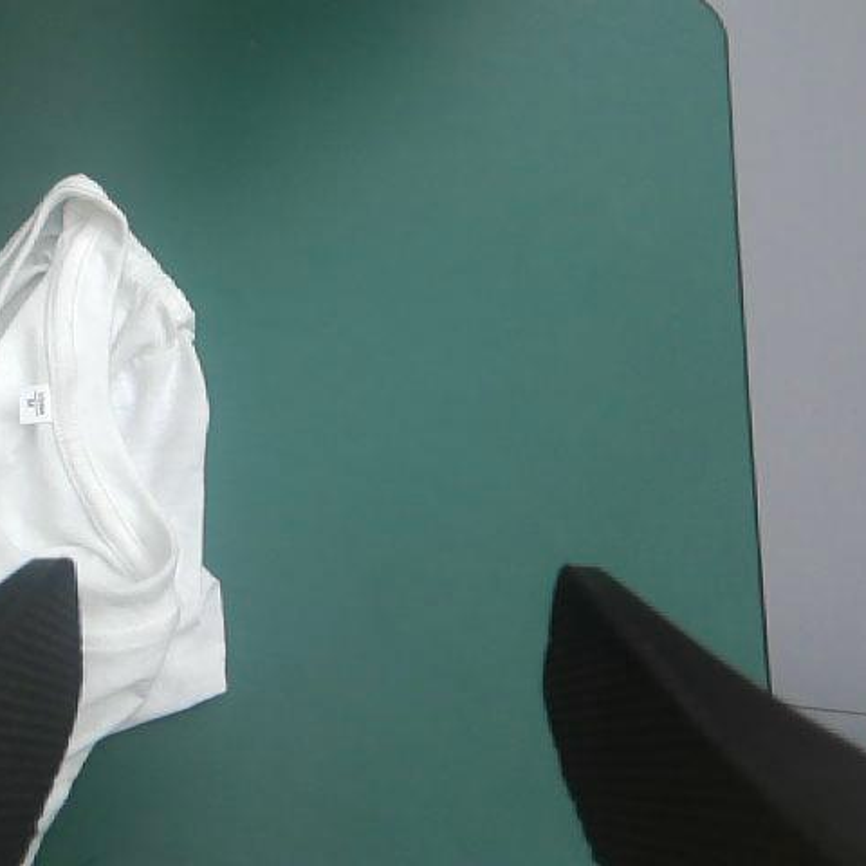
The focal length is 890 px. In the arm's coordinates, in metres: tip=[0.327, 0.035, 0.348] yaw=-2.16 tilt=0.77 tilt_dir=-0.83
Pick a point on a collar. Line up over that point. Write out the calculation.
Collar: pixel (94, 435)
Going straight down, the gripper lands at: (155, 704)
Error right in the picture ~ -0.035 m
Error up in the picture ~ 0.105 m
Picture right, in the arm's axes = (cos(yaw), sin(yaw)) = (cos(-2.16), sin(-2.16)) = (-0.556, -0.831)
Picture up, in the arm's axes = (-sin(yaw), cos(yaw)) = (0.831, -0.556)
Move = error right * picture right + error up * picture up = -0.035 * (-0.556, -0.831) + 0.105 * (0.831, -0.556) = (0.107, -0.029) m
Goal = tip + move = (0.327, 0.035) + (0.107, -0.029) = (0.434, 0.006) m
Length of the move = sqrt(0.107**2 + (-0.029)**2) = 0.111 m
Lined up before moving (within 0.02 m)? 0.111 >= 0.02, so no
